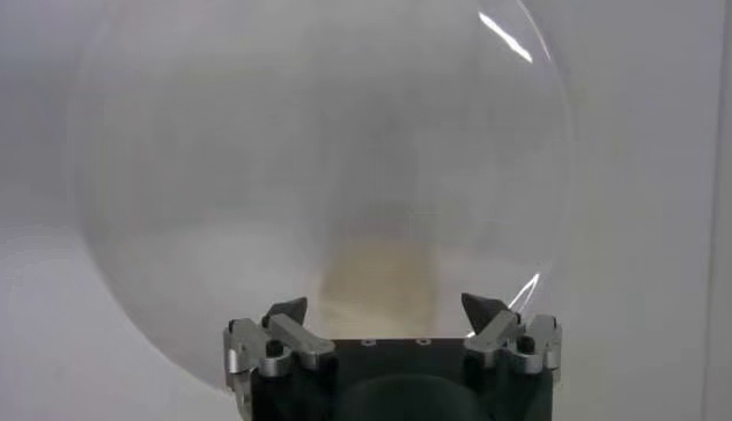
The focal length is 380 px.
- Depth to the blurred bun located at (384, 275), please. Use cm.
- About 26.6 centimeters
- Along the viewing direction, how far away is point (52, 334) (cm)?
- About 23.0 centimeters
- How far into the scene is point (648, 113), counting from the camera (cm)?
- About 30.0 centimeters
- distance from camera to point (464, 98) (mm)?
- About 262 millimeters
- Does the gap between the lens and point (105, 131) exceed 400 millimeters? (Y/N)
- N
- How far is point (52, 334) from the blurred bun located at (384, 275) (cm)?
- About 20.9 centimeters
